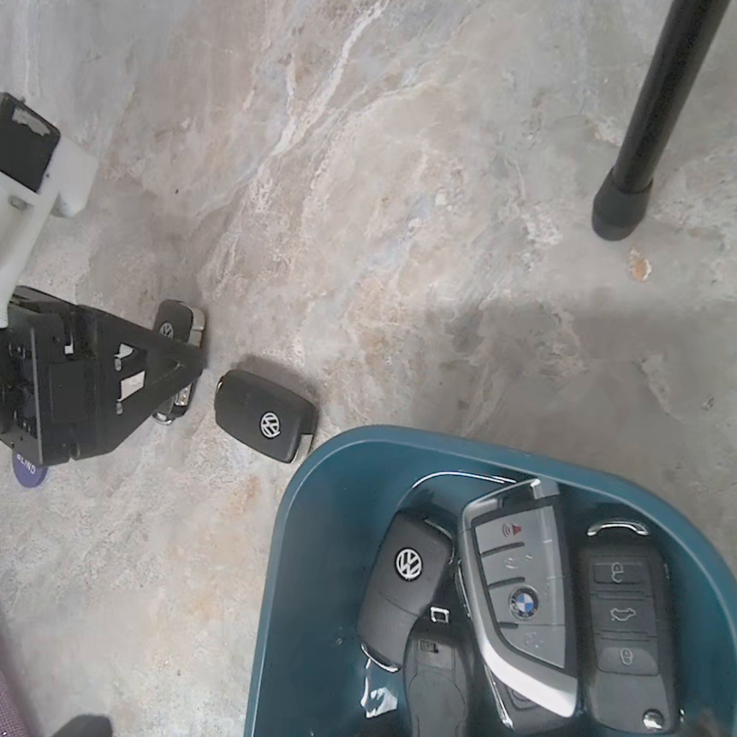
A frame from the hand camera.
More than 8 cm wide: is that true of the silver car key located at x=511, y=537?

No

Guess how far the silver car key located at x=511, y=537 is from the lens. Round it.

22 cm

